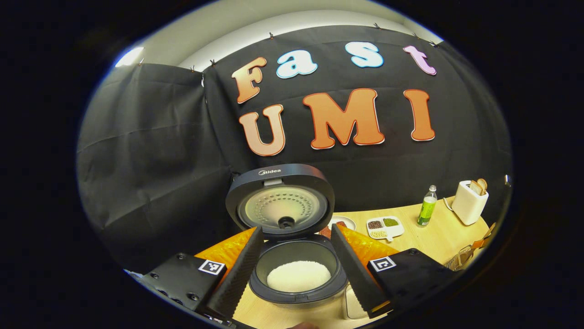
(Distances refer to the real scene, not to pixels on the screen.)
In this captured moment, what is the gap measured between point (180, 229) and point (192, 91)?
1.043 m

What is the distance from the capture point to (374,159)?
2.038ft

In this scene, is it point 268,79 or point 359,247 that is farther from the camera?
point 268,79

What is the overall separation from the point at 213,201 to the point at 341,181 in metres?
0.797

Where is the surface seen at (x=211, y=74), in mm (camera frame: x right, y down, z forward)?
(-664, -868, 824)

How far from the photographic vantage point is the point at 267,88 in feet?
2.381

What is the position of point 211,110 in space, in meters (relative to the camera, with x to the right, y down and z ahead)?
(-0.619, -0.490, 0.909)

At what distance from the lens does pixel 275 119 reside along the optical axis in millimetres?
760

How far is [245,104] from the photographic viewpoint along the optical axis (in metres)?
0.819

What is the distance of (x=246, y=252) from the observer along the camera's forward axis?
9.1 centimetres

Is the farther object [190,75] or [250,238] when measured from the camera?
[190,75]

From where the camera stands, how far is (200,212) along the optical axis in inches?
27.85

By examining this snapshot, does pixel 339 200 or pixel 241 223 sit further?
pixel 339 200

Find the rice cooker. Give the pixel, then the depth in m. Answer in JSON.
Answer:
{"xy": [296, 278], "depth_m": 0.301}

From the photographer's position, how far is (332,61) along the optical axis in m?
0.535

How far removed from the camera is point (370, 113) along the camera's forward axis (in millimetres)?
558

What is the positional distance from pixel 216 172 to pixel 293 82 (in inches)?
31.72

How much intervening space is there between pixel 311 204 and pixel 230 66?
3.830ft
